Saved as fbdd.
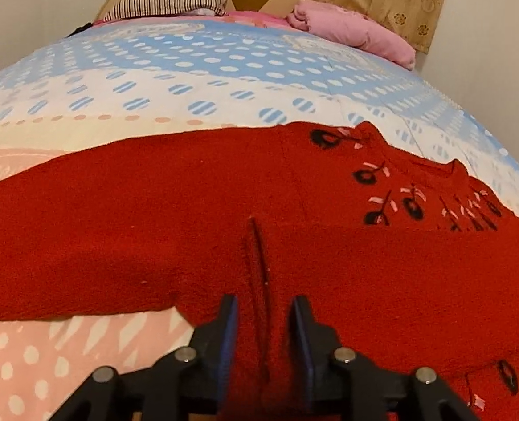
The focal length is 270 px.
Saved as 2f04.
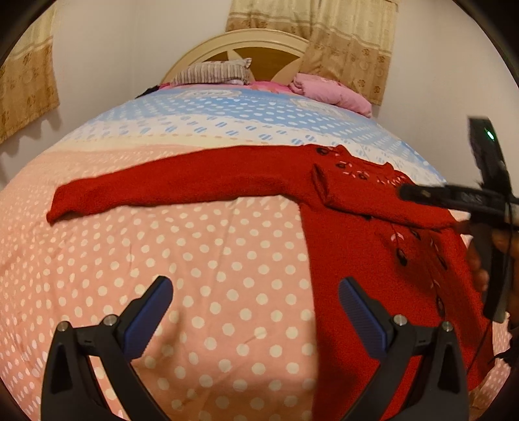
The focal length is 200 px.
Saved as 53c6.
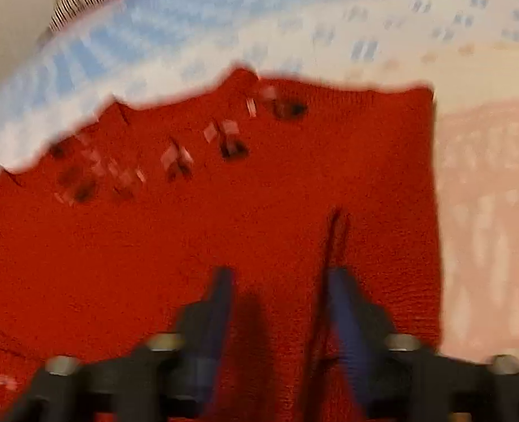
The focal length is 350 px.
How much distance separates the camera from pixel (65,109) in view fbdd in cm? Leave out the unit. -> 24.3
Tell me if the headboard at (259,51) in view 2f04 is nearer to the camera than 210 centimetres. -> Yes.
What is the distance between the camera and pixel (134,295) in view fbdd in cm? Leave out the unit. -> 11.5
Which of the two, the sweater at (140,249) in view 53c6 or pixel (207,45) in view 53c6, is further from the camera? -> pixel (207,45) in view 53c6
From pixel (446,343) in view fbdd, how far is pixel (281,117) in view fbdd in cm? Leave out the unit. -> 25.1
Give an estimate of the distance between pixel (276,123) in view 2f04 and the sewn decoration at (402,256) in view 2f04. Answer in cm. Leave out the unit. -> 47.4
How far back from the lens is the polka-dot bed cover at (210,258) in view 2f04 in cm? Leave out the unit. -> 17.9
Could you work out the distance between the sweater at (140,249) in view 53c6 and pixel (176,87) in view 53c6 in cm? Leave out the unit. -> 20.0
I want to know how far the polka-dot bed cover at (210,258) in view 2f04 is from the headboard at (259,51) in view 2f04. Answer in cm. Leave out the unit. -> 181.0
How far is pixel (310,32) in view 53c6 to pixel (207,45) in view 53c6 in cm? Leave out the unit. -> 13.0
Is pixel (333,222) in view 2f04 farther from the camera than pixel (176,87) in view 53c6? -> No.
